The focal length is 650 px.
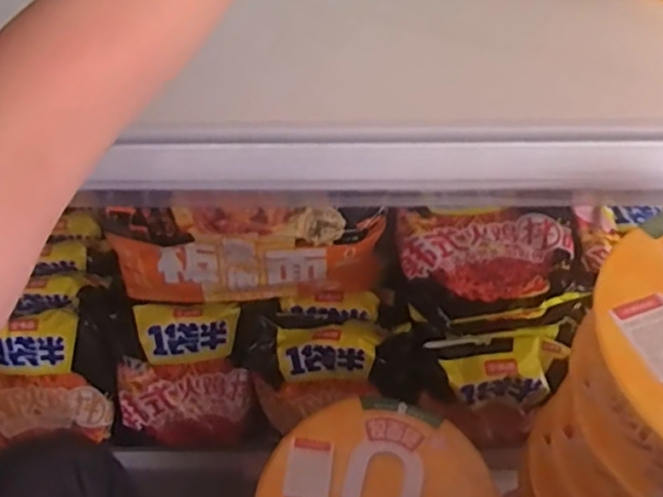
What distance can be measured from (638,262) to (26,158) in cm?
29.5

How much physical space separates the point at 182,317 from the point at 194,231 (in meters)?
0.115

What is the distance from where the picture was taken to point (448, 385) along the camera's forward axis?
57.0 centimetres

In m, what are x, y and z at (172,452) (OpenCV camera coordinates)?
(-0.162, 0.208, 0.665)

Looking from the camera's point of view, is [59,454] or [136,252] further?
[136,252]

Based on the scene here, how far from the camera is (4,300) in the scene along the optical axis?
0.923 ft

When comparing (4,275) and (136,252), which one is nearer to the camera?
(4,275)

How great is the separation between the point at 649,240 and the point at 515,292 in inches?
7.43

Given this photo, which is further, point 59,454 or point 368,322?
point 368,322

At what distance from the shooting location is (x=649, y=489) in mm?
320

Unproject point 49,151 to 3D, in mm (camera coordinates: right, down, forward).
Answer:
(-123, -42, 285)

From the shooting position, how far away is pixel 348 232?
54.9cm

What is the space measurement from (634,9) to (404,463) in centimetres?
42.6

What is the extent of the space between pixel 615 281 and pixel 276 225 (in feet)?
0.931

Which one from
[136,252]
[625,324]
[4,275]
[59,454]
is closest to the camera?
[4,275]

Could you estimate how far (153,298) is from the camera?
0.618 meters

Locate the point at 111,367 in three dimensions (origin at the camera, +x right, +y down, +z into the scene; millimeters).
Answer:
(-209, 113, 619)

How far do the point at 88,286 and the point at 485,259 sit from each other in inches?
14.98

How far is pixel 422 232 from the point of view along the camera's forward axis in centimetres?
56.3

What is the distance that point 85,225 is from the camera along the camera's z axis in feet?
2.259

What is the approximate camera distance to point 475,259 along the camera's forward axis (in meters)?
0.544

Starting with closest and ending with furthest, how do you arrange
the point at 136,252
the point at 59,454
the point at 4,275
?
1. the point at 4,275
2. the point at 59,454
3. the point at 136,252

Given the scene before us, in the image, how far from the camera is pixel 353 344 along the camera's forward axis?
58.8 cm
